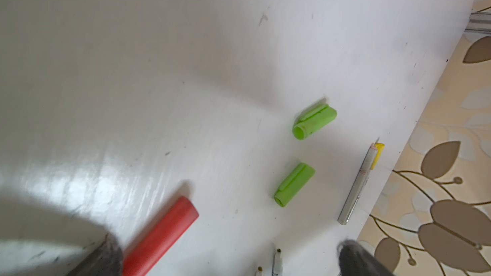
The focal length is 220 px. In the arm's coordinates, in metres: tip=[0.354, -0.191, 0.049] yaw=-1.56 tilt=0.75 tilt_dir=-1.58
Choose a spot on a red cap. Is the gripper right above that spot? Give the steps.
Red cap: at (160, 242)
Spot straight below the gripper: (193, 212)
Error right in the picture: about -0.018 m
Error up in the picture: about -0.007 m
Picture right, in the arm's axes = (cos(yaw), sin(yaw)) = (cos(-1.56), sin(-1.56)) = (0.011, -1.000)
Picture up, in the arm's axes = (-sin(yaw), cos(yaw)) = (1.000, 0.011)
Move = error right * picture right + error up * picture up = -0.018 * (0.011, -1.000) + (-0.007) * (1.000, 0.011) = (-0.007, 0.018) m
Goal = tip + move = (0.354, -0.191) + (-0.007, 0.018) = (0.347, -0.173) m
Length of the move = sqrt((-0.007)^2 + 0.018^2) = 0.019 m
Lined up (within 0.02 m)? 0.019 < 0.02, so yes
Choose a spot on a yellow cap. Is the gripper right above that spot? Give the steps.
Yellow cap: at (377, 155)
Spot straight below the gripper: (193, 212)
Error right in the picture: about 0.311 m
Error up in the picture: about -0.106 m (measured parallel to the ground, though from here the point appears above the landing spot)
Picture right, in the arm's axes = (cos(yaw), sin(yaw)) = (cos(-1.56), sin(-1.56)) = (0.011, -1.000)
Picture up, in the arm's axes = (-sin(yaw), cos(yaw)) = (1.000, 0.011)
Move = error right * picture right + error up * picture up = 0.311 * (0.011, -1.000) + (-0.106) * (1.000, 0.011) = (-0.103, -0.312) m
Goal = tip + move = (0.354, -0.191) + (-0.103, -0.312) = (0.251, -0.503) m
Length of the move = sqrt((-0.103)^2 + (-0.312)^2) = 0.329 m
Lined up (within 0.02 m)? 0.329 >= 0.02, so no
